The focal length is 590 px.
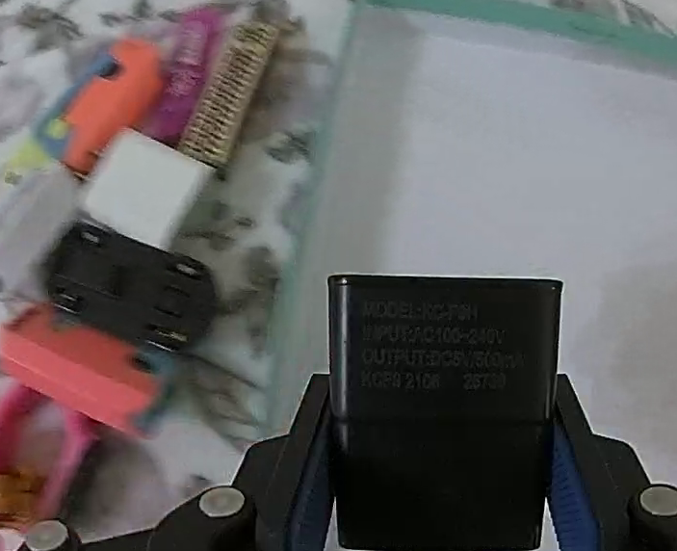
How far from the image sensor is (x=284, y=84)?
0.28m

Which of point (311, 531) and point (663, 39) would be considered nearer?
point (311, 531)

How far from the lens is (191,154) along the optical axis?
24.8 cm

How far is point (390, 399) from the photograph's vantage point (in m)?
0.10

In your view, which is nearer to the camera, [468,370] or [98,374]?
[468,370]

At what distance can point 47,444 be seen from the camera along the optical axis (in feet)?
0.73

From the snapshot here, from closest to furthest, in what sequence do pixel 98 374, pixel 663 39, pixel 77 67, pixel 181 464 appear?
pixel 98 374
pixel 181 464
pixel 663 39
pixel 77 67

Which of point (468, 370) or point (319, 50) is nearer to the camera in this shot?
point (468, 370)

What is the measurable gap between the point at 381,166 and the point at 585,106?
10.6 cm

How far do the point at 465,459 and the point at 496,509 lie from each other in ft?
0.04

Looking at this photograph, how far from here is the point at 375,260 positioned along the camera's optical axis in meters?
0.24

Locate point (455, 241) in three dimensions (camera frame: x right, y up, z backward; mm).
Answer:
(48, 14, -241)

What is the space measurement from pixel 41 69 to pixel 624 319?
322 mm

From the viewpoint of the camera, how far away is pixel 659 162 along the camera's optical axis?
9.78 inches

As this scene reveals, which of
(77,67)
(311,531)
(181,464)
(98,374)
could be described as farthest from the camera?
(77,67)

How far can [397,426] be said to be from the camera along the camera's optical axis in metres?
0.10

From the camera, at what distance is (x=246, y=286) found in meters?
0.24

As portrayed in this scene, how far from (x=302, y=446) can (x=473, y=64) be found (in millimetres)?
229

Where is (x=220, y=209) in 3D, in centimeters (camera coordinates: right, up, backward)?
(-5.2, 2.8, -25.4)

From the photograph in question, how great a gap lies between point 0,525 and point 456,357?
18.6cm

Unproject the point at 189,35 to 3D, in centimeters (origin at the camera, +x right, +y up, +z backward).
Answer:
(-8.0, 12.0, -27.8)

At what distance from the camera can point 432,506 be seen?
10.2 cm

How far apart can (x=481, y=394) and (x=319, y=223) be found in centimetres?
15.6
